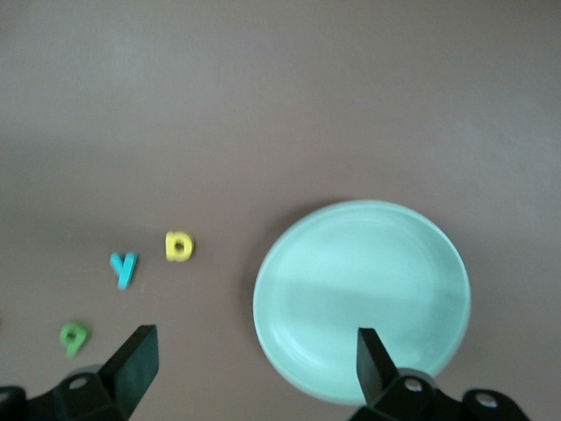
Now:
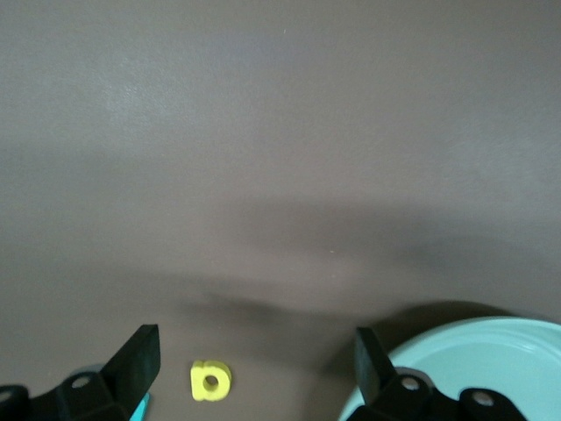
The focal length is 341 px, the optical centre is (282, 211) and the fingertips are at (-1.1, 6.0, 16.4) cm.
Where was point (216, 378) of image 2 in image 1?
[182, 245]
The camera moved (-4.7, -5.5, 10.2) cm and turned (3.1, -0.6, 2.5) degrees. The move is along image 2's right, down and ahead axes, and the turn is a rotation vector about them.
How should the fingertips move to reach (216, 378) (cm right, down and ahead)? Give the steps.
Same point in image 1: (182, 245)
Lens distortion: small
With the camera's turn undone = (182, 245) rotated by (-3.1, 0.6, -2.5) degrees = (187, 268)
Parallax in y = 268 − 378 = -110 px
Pixels from centre = 268 − 211 = 57 px
Depth = (focal length × move down − pixels from centre × move ahead) / parallax = (341 × (-5.5) − 57 × 10.2) / (-110) = (-1875.5 − 581.4) / (-110) = -2456.9 / (-110) = 22.3 cm
Right of the camera = (x − centre x) × depth / focal length = (216 − 282) × 22.3 / 341 = -4.3 cm
Down from the camera = (y − centre y) × depth / focal length = (378 − 211) × 22.3 / 341 = 10.9 cm
From the fingertips = (right, down, depth) − fingertips = (-4.3, 10.9, 22.3) − (-1.1, 6.0, 16.4) = (-3.2, 4.9, 5.9) cm
Is that point where the fingertips would close? no
